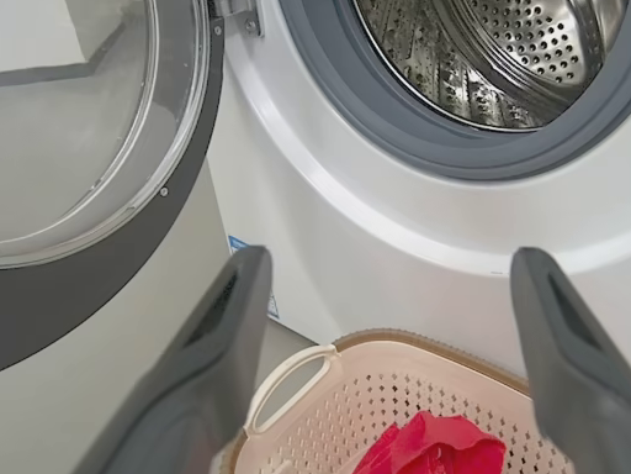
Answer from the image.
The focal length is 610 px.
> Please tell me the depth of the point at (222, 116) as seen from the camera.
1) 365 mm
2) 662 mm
2
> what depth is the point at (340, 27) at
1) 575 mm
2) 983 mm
1
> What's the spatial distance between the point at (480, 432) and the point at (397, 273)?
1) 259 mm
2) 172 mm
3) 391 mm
2
